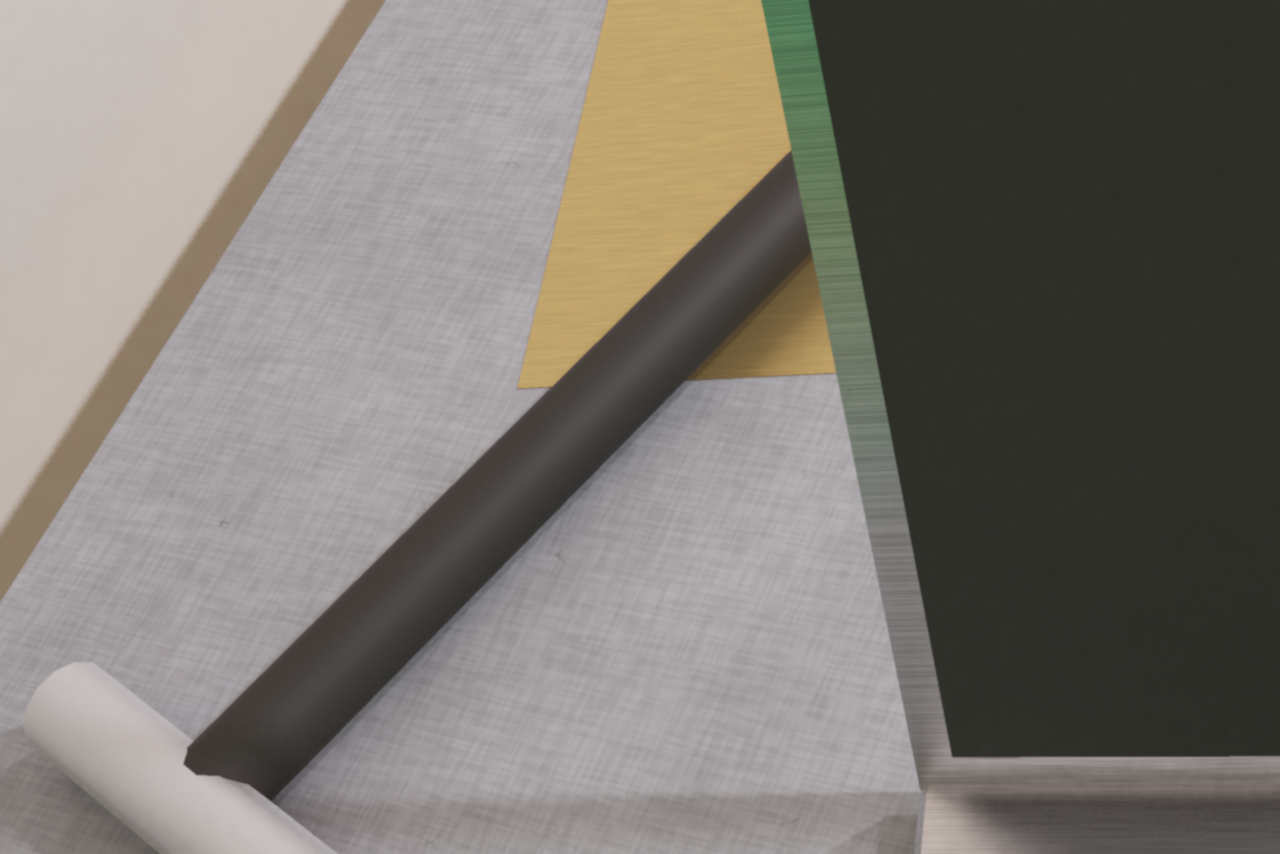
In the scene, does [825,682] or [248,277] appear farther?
[248,277]

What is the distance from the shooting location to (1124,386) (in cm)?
50.5

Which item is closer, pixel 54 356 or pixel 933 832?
pixel 933 832

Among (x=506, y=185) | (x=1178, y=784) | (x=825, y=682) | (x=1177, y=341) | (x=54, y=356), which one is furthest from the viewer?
(x=54, y=356)

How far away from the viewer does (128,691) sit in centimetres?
65.4

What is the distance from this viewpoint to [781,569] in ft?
2.132

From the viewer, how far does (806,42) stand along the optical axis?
1.556ft

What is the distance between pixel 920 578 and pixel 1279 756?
0.090m

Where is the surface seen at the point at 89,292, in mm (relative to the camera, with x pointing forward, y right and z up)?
(831, -181, 44)

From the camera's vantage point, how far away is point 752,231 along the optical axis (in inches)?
27.32

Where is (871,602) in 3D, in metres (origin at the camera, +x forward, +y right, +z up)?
(0.636, 0.058, -0.044)

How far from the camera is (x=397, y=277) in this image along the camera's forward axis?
756 millimetres

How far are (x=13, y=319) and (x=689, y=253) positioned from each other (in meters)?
0.236

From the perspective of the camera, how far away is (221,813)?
61.3 cm

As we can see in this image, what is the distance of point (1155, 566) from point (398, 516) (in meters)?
0.239

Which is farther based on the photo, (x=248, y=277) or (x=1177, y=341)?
(x=248, y=277)

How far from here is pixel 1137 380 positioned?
1.653ft

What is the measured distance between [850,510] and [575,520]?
0.075m

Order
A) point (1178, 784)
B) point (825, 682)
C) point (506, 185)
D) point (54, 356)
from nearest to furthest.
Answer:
point (1178, 784) < point (825, 682) < point (506, 185) < point (54, 356)

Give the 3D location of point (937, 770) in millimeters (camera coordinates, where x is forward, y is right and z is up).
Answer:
(581, 68, -79)

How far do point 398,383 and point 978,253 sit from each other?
0.271 meters

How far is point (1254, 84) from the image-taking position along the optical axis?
45.9 cm

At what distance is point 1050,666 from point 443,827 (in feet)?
0.534
